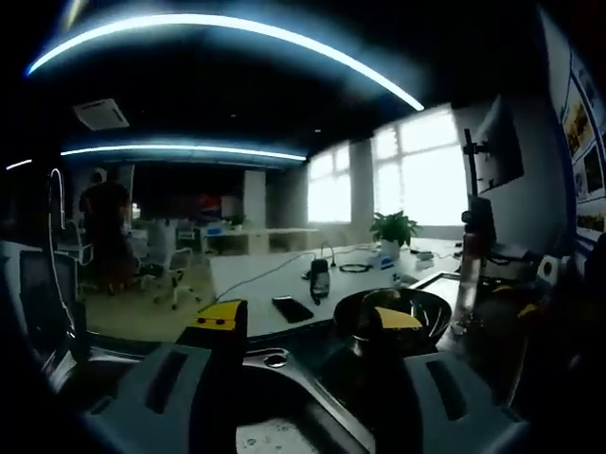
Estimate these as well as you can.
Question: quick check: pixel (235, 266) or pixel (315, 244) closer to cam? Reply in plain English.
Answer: Pixel (235, 266) and pixel (315, 244) differ in depth, and the closer of them is pixel (235, 266).

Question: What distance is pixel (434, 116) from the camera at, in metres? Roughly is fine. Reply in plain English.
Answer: In this image, the depth of pixel (434, 116) is roughly 2.4 meters.

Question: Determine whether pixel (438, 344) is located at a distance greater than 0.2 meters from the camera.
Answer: yes

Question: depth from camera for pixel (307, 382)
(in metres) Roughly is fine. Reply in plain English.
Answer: Pixel (307, 382) is at a depth of 0.2 meters.

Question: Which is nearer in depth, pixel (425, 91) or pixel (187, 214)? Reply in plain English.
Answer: Depth-wise, of pixel (425, 91) and pixel (187, 214), the nearer is pixel (425, 91).

